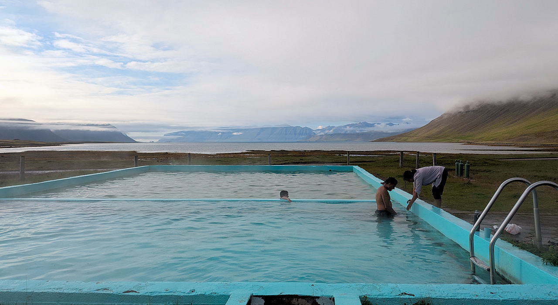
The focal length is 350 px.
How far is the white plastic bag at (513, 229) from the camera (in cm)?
596.3
